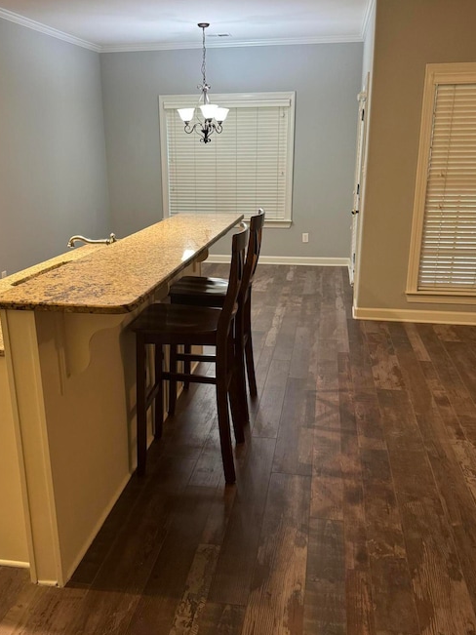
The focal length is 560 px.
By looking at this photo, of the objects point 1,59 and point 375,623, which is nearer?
point 375,623

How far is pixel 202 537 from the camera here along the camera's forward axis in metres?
2.16

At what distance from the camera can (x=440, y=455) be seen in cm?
277

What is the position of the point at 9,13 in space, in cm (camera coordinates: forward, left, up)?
(472, 199, 264)

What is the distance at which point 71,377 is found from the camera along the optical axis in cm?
189

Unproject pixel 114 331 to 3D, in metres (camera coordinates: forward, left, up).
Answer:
(2.30, 0.51, -0.06)

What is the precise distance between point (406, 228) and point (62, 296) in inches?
142

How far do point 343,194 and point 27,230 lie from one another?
11.9 feet

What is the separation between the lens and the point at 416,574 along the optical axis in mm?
2009

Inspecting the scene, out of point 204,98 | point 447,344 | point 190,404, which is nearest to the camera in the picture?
point 190,404

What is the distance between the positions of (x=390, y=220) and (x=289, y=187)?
2399 mm

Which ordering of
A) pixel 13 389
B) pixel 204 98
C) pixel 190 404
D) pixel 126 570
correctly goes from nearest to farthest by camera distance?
pixel 13 389 < pixel 126 570 < pixel 190 404 < pixel 204 98

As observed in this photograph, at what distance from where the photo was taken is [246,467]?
2636mm

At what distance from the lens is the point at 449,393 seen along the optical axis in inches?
136

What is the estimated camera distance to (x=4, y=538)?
6.43ft

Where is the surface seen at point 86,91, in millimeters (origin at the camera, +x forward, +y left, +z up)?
(6436, 1782, 2657)

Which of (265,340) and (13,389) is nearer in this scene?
(13,389)

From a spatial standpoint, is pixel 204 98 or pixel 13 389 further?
pixel 204 98

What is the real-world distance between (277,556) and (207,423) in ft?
3.51

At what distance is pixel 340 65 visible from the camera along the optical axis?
20.9ft

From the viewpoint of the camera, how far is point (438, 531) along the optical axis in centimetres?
223

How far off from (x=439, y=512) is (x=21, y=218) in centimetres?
437

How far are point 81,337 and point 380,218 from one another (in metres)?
3.40
